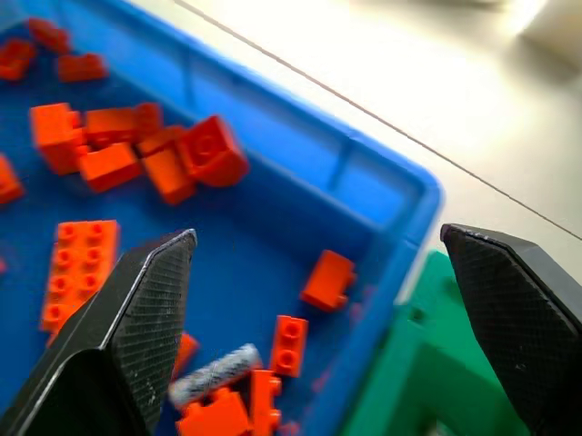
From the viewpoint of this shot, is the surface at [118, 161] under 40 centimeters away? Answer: yes
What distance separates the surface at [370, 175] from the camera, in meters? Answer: approximately 0.202 meters
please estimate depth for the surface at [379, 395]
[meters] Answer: approximately 0.134 meters
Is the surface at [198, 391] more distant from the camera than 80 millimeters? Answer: yes
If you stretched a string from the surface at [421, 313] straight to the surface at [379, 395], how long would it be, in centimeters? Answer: approximately 3.7 centimeters
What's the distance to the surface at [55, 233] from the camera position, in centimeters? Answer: approximately 20.1 centimeters
